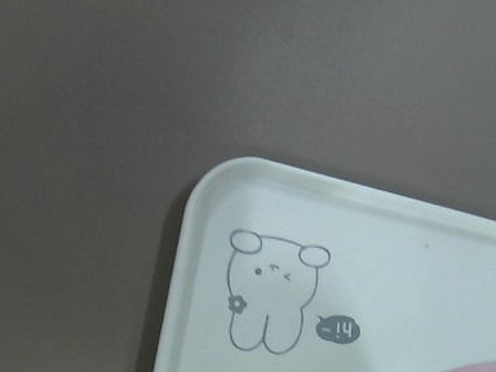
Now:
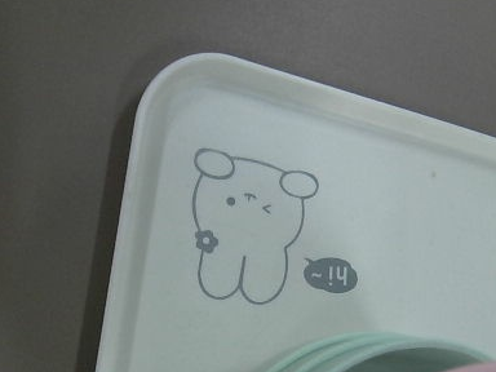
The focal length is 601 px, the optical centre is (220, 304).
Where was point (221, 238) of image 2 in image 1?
[249, 301]
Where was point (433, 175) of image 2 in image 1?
[426, 247]
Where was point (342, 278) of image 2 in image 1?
[348, 331]
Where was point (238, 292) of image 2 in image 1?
[261, 345]
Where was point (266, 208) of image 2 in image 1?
[287, 276]
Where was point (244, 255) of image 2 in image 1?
[267, 314]
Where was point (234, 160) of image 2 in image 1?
[262, 239]
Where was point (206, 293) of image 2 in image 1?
[235, 346]
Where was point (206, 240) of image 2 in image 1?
[236, 303]
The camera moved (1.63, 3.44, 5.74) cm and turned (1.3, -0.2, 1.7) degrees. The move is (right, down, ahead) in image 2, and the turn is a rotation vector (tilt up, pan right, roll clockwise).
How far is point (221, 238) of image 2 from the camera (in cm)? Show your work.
In image 1: (249, 301)
Lens distortion: small
Corrected for the turn = (249, 301) rotated by (-1.3, 0.2, -1.7) degrees = (251, 314)
Parallax in y = 314 - 238 = 76 px
Pixels from centre = 314 - 304 = 10 px
Depth = (focal length × move down - pixels from centre × move ahead) / parallax = (601 × 3.44 - 10 × 5.74) / 76 = (2067.44 - 57.4) / 76 = 2010.04 / 76 = 26.4 cm
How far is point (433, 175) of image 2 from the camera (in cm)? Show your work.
In image 1: (426, 247)
Lens distortion: small
Corrected for the turn = (426, 247) rotated by (-1.3, 0.2, -1.7) degrees = (426, 255)
Parallax in y = 255 - 175 = 80 px
Pixels from centre = 255 - 304 = -49 px
Depth = (focal length × move down - pixels from centre × move ahead) / parallax = (601 × 3.44 - (-49) × 5.74) / 80 = (2067.44 - (-281.26)) / 80 = 2348.7 / 80 = 29.4 cm
